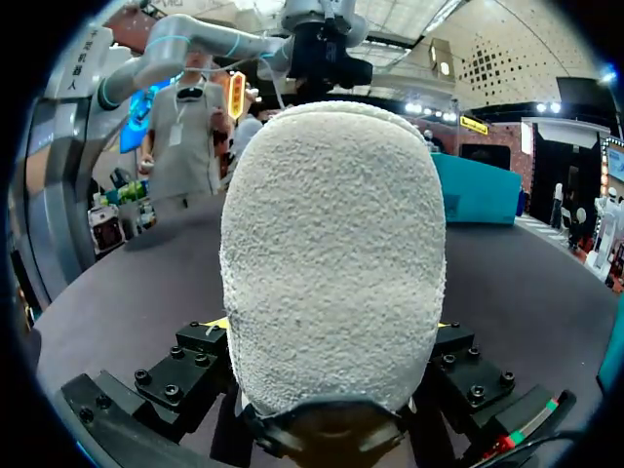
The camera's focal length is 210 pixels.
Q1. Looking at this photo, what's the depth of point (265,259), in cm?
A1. 5 cm

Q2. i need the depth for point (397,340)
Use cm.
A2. 5 cm

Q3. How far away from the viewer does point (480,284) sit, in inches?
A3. 7 in

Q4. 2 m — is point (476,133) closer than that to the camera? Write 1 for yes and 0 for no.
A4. 0

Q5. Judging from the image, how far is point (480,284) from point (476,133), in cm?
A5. 676 cm

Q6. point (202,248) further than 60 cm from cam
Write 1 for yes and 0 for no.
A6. 0

